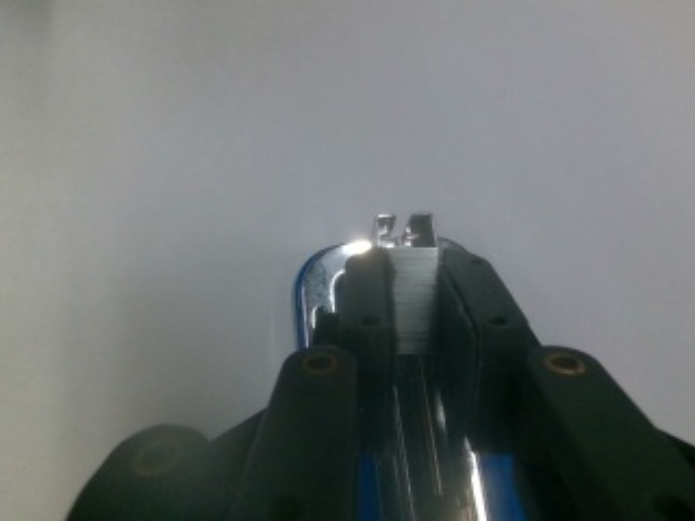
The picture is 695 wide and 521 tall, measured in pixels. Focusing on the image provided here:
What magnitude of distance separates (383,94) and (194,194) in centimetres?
8.0

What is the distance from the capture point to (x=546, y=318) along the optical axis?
0.150 m

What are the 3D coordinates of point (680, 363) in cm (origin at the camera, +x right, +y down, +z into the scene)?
(10.7, 3.3, 14.5)

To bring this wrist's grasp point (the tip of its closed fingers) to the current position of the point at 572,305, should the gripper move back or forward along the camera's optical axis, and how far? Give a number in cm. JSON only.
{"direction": "forward", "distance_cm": 4.0}

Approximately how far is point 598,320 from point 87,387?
158 mm

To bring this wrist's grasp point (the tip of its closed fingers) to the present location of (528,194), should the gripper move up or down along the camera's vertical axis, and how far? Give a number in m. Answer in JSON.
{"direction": "up", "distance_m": 0.030}

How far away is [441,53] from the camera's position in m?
0.190

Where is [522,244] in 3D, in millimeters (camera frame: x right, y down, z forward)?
(60, -6, 159)

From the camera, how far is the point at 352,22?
19.4cm

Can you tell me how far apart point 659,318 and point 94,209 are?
0.190m

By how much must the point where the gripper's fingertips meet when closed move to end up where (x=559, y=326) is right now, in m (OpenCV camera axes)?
(0.054, 0.015, 0.037)

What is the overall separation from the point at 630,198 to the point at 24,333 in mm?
206

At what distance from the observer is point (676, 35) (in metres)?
0.198

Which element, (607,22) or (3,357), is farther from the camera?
(607,22)

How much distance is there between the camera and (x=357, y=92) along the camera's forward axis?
181 millimetres

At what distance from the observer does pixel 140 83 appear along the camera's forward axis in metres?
0.180

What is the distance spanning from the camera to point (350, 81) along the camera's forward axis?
0.600 ft

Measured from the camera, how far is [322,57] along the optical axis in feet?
0.612

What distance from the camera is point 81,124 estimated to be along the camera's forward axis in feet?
0.564

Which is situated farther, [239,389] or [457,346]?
[239,389]

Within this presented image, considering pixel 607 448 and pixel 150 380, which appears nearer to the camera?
pixel 607 448

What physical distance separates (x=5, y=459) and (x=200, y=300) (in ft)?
0.212

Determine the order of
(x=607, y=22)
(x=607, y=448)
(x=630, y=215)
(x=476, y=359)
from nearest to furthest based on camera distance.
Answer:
(x=607, y=448), (x=476, y=359), (x=630, y=215), (x=607, y=22)

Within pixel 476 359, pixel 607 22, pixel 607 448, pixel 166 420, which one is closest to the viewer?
pixel 607 448

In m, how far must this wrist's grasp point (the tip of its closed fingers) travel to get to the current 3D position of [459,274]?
0.025

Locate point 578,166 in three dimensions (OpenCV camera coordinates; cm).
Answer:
(8.7, -3.5, 17.1)
